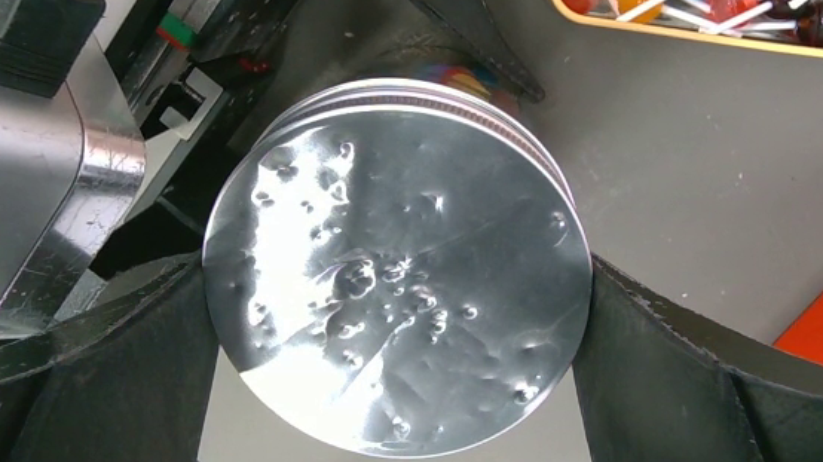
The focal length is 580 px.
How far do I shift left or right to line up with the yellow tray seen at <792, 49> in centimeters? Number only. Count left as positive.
-10.4

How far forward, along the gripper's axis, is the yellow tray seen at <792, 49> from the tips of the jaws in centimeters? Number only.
4.3

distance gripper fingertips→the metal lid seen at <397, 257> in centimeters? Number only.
2.9

